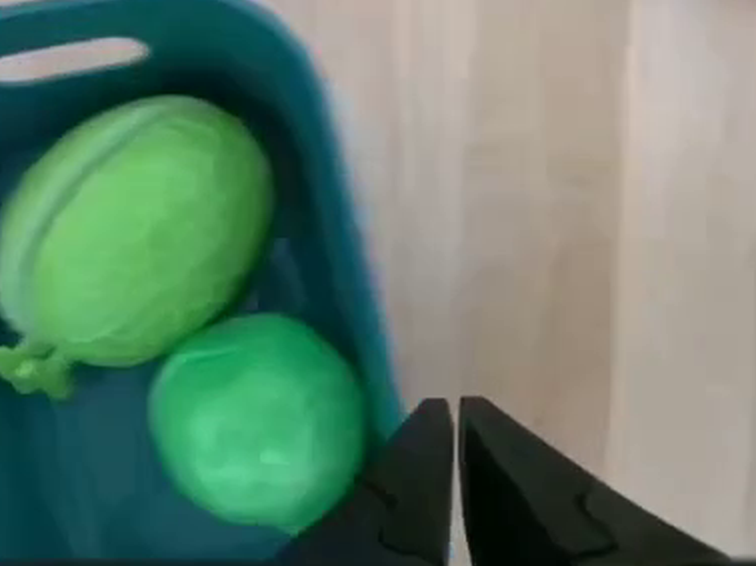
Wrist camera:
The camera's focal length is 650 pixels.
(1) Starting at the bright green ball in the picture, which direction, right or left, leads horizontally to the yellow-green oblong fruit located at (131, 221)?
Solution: left
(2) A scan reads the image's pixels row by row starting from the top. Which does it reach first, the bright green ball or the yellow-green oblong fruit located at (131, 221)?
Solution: the yellow-green oblong fruit
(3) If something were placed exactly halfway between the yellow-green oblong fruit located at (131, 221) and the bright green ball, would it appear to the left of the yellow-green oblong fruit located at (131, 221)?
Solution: no
